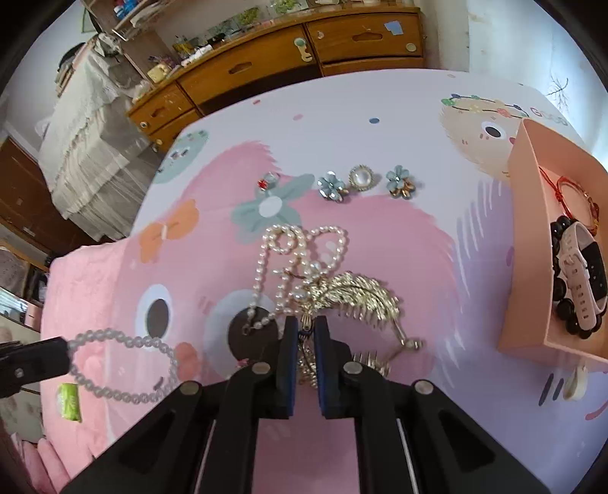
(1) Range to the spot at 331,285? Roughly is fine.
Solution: 15 centimetres.
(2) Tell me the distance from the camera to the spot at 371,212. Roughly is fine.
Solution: 16 centimetres.
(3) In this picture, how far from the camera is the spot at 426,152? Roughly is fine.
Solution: 16 centimetres.
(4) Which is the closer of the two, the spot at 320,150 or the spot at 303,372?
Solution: The spot at 303,372.
